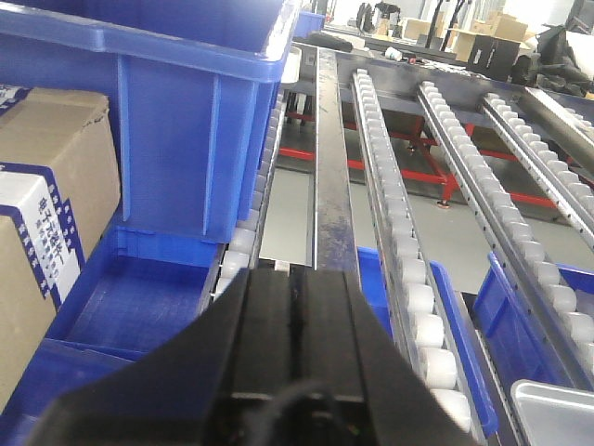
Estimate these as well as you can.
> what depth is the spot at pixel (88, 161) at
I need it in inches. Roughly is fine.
Around 11 in.
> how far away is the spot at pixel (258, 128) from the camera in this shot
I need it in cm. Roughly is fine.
It's about 35 cm away.
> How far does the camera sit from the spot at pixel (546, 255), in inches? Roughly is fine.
Close to 19 in.
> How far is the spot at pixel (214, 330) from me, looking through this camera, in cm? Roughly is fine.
9 cm, roughly.
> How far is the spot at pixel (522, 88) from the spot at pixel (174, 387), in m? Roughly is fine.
It comes to 1.14 m.
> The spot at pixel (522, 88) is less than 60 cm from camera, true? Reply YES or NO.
NO.
